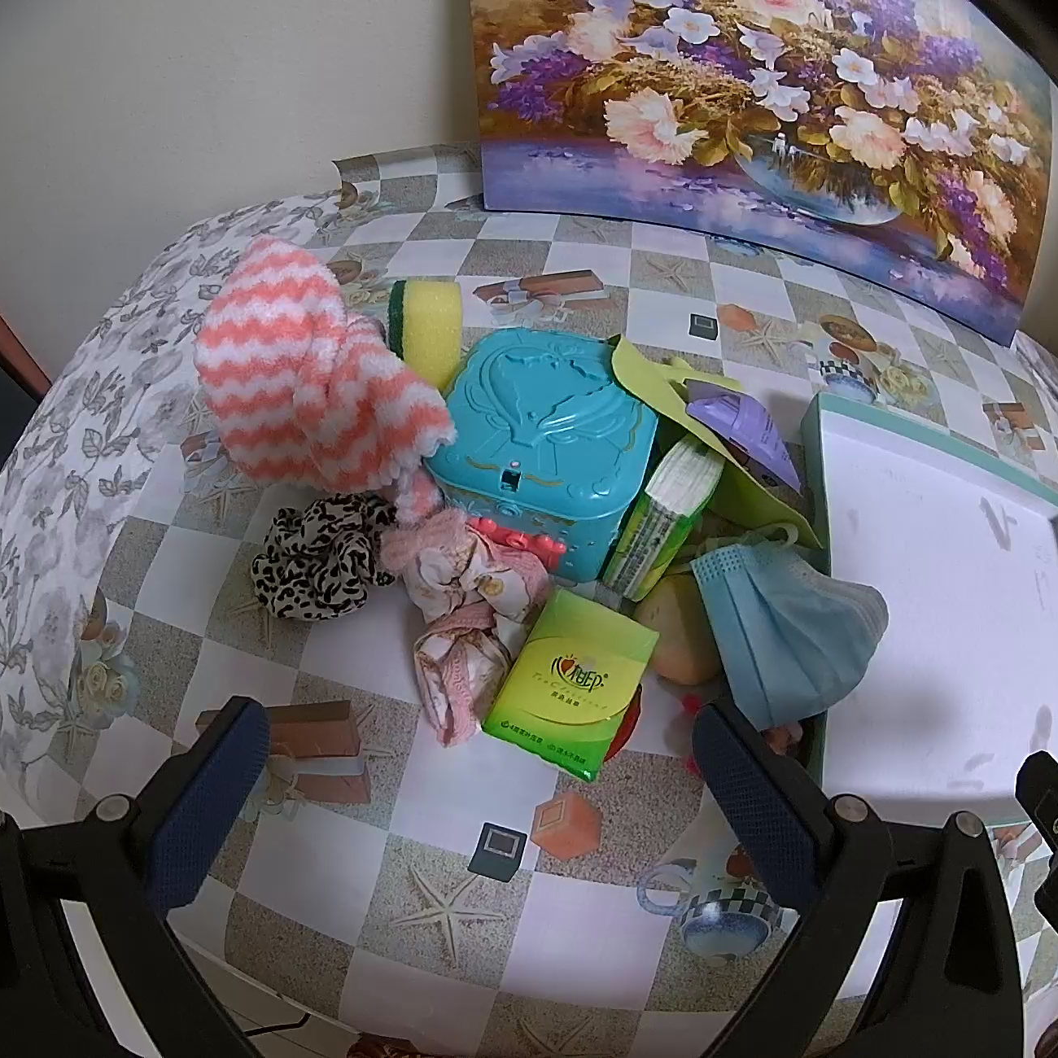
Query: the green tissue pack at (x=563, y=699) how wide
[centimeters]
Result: 5 cm
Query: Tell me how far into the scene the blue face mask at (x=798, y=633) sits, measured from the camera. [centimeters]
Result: 16 cm.
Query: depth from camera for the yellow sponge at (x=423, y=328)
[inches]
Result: Looks like 7 in.
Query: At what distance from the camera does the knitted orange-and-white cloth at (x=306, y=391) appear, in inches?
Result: Its depth is about 7 in.
